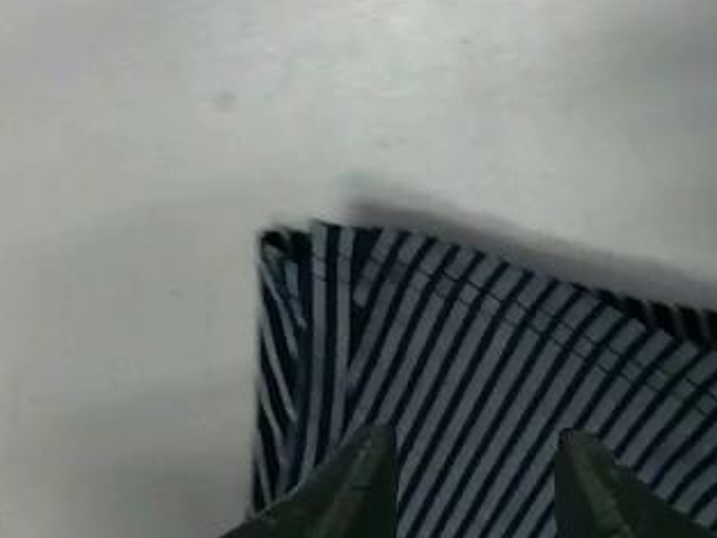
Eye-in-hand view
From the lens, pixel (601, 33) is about 207 mm away.
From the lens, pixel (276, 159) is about 246 mm away.
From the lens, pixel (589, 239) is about 226 mm away.
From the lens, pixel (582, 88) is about 213 mm away.
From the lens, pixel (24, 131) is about 268 mm away.
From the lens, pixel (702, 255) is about 218 mm away.
